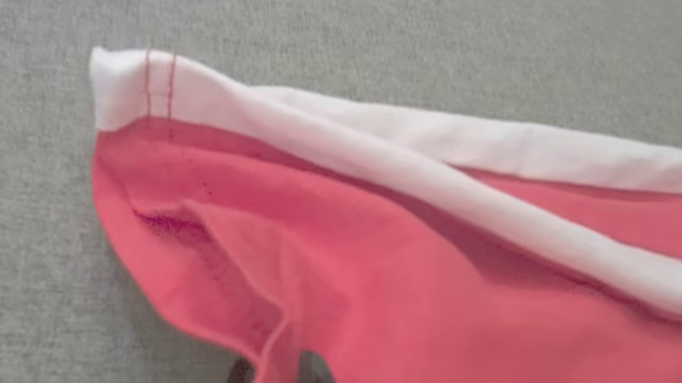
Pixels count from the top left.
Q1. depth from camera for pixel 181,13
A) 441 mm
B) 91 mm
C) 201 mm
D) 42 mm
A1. C

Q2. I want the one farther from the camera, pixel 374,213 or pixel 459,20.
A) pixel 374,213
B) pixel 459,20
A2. B

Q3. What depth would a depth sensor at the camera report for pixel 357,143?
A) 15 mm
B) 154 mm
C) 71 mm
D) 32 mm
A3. B

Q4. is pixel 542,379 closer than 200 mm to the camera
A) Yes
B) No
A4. A

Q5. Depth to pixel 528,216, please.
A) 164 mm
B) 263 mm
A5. A

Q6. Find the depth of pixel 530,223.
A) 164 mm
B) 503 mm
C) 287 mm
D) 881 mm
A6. A

